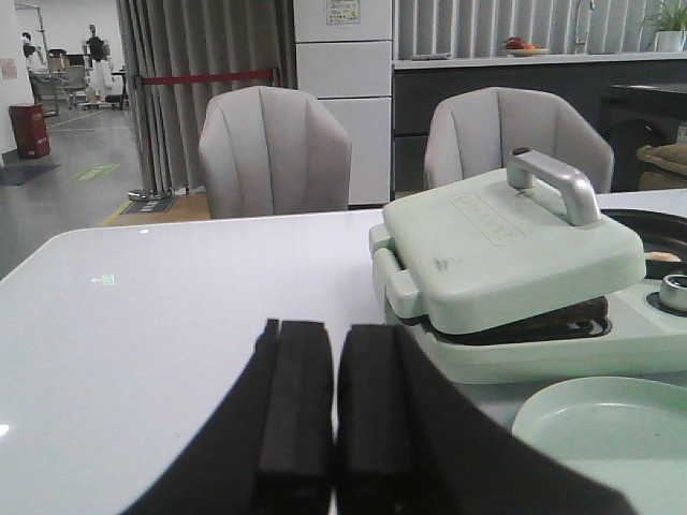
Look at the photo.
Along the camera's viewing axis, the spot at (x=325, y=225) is 85.5 centimeters out.
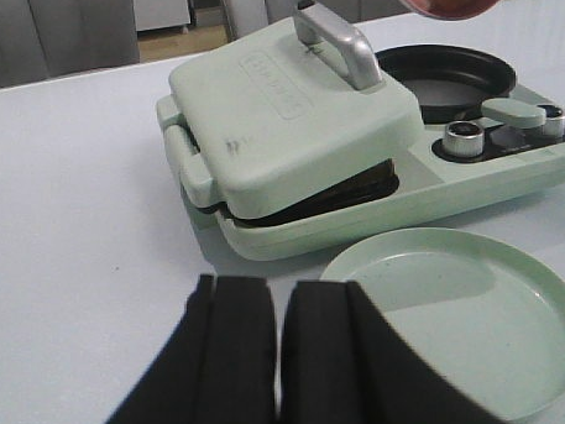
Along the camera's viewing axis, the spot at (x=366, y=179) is 47.3 centimeters out.
